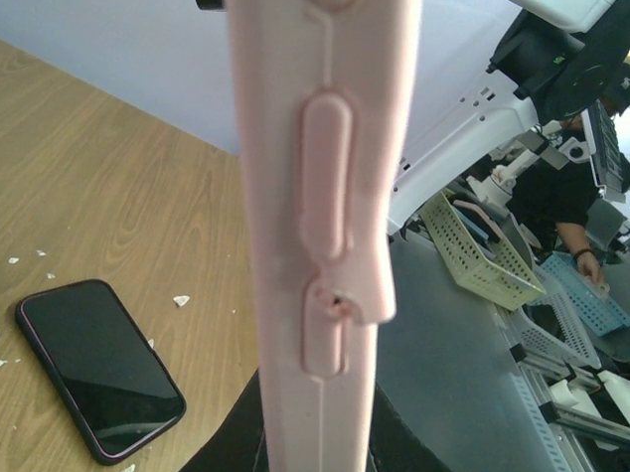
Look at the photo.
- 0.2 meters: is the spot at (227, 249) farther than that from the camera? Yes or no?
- Yes.
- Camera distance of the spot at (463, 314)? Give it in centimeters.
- Its depth is about 74.8 centimeters.
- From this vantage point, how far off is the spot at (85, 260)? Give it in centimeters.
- The depth is 37.3 centimeters.
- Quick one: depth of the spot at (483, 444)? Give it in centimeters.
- Roughly 52.1 centimeters from the viewpoint.
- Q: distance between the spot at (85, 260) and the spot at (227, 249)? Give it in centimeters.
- They're about 16.6 centimeters apart.
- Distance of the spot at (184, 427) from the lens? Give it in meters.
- About 0.320 meters from the camera.
